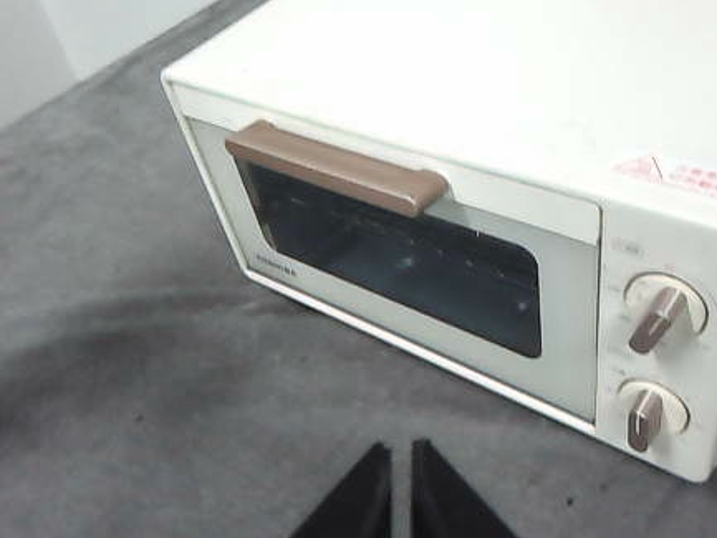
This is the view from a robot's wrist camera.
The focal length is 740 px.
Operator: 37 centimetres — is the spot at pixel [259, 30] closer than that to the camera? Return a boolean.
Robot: False
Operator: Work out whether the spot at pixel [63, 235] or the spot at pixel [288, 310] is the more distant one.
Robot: The spot at pixel [63, 235].
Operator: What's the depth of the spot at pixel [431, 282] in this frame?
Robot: About 45.2 centimetres.
